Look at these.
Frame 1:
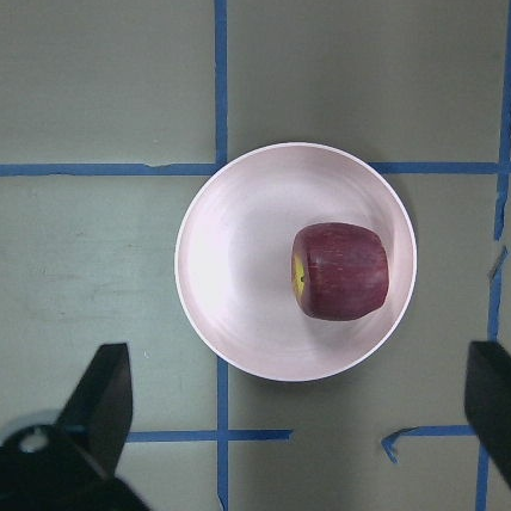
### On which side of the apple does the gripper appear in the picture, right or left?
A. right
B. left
B. left

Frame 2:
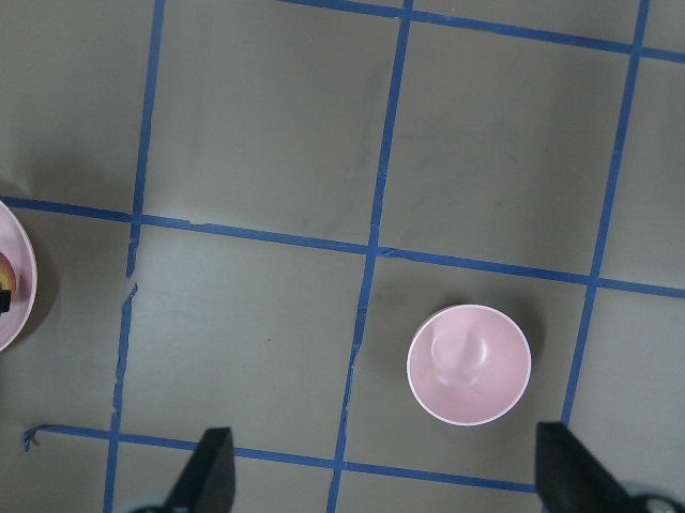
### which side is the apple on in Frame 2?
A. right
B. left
B. left

